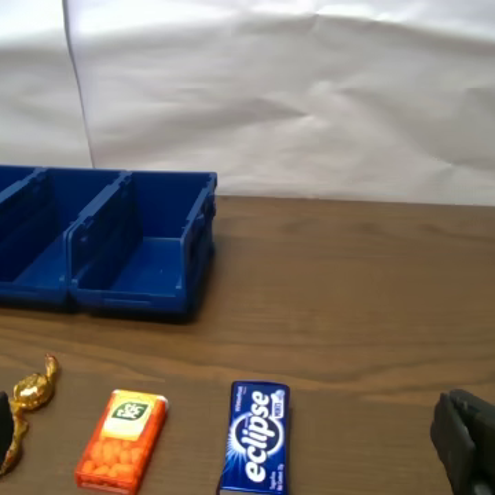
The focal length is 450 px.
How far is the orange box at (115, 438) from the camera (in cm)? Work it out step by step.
Real span ~ 3.8 cm
Opposite edges: (95, 431), (152, 453)
Span in the image = sqrt((152 - 95)**2 + (453 - 431)**2) = 61 px
Distance from the camera = focal length * real span / span in the image = 450 * 3.8 / 61 = 28.0 cm
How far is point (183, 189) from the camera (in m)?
0.483
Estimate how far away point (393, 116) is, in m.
0.548
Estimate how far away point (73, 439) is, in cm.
28.9
